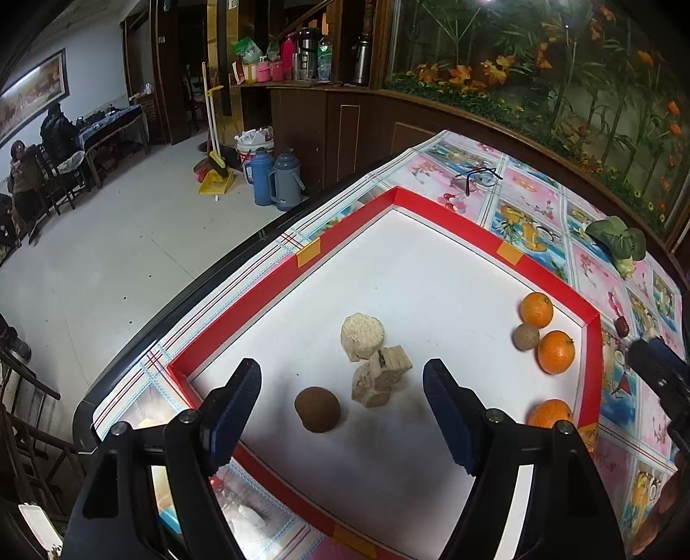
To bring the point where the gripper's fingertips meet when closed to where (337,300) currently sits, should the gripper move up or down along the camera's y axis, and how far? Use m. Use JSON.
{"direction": "up", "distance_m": 0.028}

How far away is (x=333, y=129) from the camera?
1178 millimetres

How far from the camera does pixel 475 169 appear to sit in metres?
0.384

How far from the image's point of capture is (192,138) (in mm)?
2536

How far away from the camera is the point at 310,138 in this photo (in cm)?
126.3

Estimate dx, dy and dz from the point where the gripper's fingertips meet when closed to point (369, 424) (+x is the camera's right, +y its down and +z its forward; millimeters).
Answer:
(16, 39, 4)

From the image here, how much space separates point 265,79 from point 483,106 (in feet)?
3.990

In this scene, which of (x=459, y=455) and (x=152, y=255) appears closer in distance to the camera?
(x=459, y=455)

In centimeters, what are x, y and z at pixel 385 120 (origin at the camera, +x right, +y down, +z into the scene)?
(21.5, -85.5, 111.8)

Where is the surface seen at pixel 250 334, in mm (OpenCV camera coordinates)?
(-60, 28, 165)

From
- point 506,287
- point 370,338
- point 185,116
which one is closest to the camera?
point 370,338

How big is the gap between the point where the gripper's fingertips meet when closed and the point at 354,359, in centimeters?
2.8

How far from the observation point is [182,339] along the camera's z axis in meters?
0.156

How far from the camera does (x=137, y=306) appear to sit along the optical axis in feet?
3.400

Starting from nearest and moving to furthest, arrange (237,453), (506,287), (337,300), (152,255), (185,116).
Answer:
(237,453) < (337,300) < (506,287) < (152,255) < (185,116)

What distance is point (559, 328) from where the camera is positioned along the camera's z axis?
0.609 feet

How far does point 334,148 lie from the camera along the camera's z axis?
4.153 ft

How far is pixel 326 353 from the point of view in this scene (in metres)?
0.162

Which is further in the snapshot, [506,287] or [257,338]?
[506,287]

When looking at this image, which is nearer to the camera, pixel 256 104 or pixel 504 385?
pixel 504 385

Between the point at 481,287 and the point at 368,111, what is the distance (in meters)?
1.296

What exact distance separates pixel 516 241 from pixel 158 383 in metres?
0.374

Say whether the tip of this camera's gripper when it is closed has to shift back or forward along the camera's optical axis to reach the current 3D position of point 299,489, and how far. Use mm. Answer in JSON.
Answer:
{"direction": "back", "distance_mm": 21}

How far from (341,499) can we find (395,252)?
190 millimetres

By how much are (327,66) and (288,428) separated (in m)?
1.589

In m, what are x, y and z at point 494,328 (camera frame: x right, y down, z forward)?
(0.119, 0.028, 0.182)

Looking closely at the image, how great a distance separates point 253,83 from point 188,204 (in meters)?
0.923
